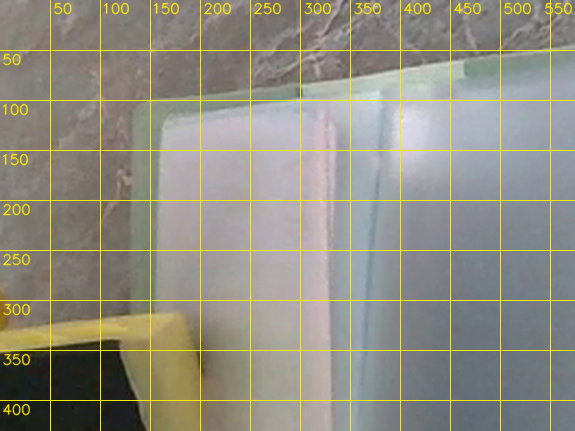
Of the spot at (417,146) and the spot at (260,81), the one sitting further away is the spot at (260,81).
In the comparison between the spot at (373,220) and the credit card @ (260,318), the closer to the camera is the spot at (373,220).
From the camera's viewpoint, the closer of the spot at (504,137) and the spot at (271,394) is the spot at (504,137).
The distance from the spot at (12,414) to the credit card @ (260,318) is 4.7 cm.
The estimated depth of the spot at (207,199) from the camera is 17.1 cm.
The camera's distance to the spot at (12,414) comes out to 12.7 cm.
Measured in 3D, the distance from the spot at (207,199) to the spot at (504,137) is 7.7 cm.
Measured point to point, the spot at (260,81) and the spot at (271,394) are 6.9 cm apart.
